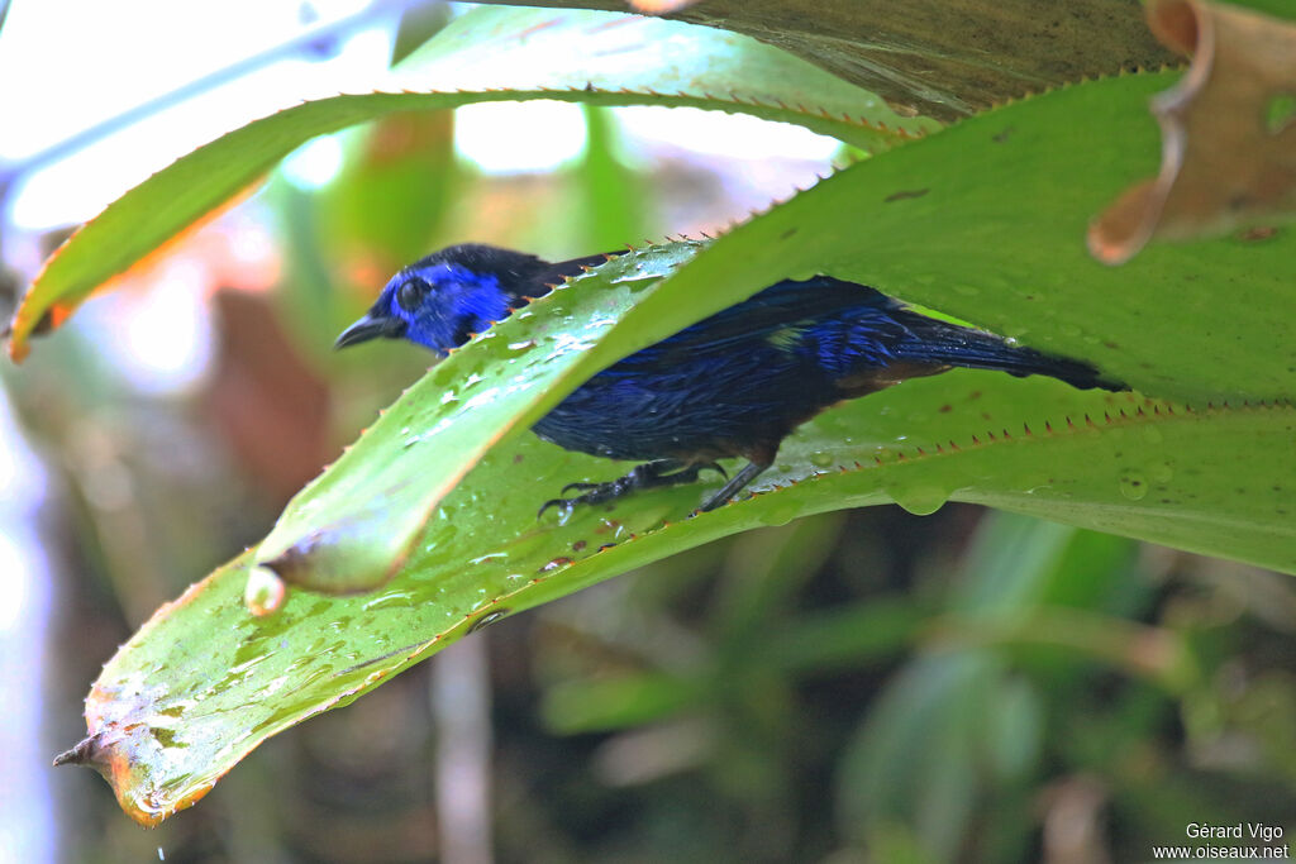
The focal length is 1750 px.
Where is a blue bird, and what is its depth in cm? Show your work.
Pixel: (704, 367)
Endpoints: (341, 340), (1119, 386)
Apparent size = √((1119 - 341)² + (386 - 340)²) = 779 px
Real size ≈ 13.0 cm
Distance from the camera = focal length · real size / apparent size = 1750 · 13.0 / 779 = 29.2 cm
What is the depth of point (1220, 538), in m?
0.222
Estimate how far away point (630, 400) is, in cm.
30.3
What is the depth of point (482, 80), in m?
0.240
